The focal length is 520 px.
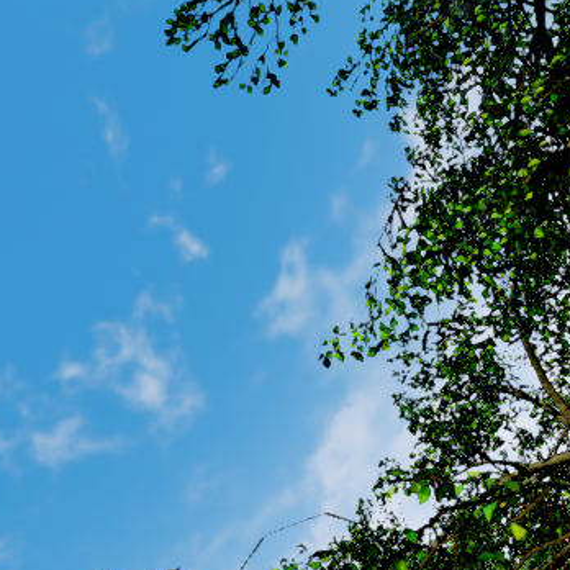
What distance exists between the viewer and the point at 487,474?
3453mm

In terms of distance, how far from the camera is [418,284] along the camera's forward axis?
695 cm

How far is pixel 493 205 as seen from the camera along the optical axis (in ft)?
21.2

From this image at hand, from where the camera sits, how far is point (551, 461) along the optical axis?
1464 centimetres

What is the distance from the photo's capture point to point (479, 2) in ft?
41.2
